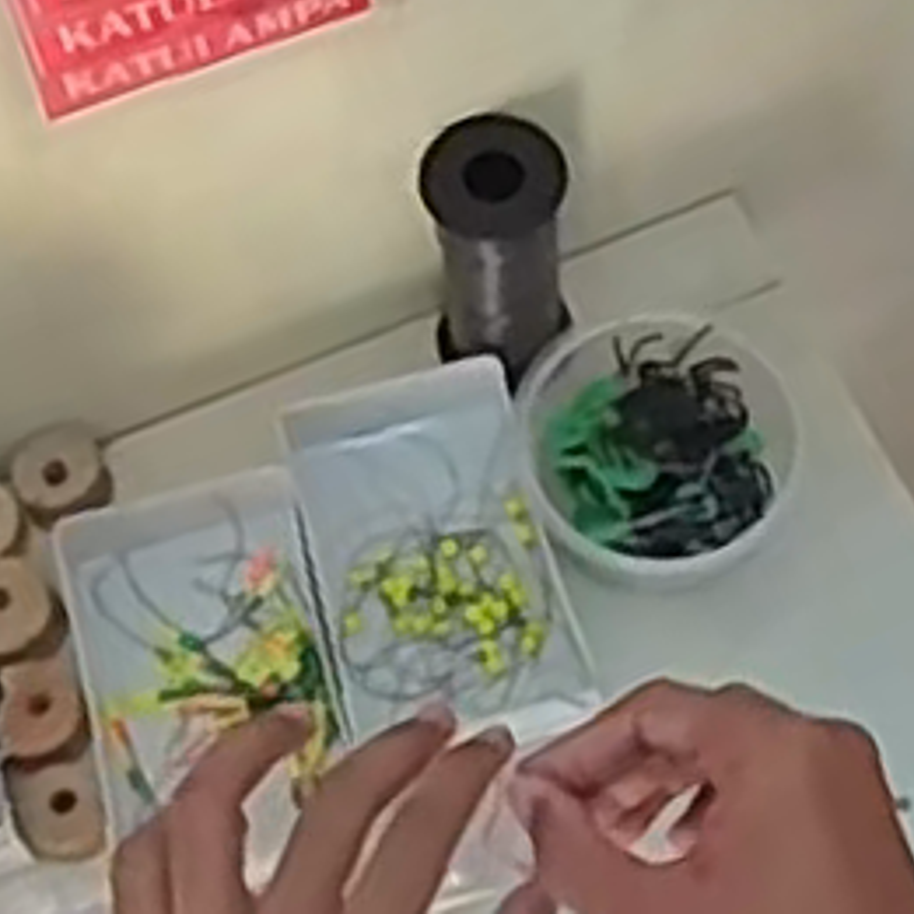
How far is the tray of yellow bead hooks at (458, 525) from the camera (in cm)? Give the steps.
Endpoints: (435, 369), (522, 742)
Physical size ≈ 13.4 cm
Size in the image = √((522 - 435)² + (742 - 369)²) = 383 px
Focal length ≈ 2060 px
Depth = focal length × physical size / size in the image = 2060 × 13.4 / 383 = 72.1 cm
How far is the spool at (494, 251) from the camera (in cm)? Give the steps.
Endpoints: (507, 112), (510, 388)
Physical size ≈ 9.7 cm
Size in the image = √((510 - 507)² + (388 - 112)²) = 276 px
Depth = focal length × physical size / size in the image = 2060 × 9.7 / 276 = 72.4 cm
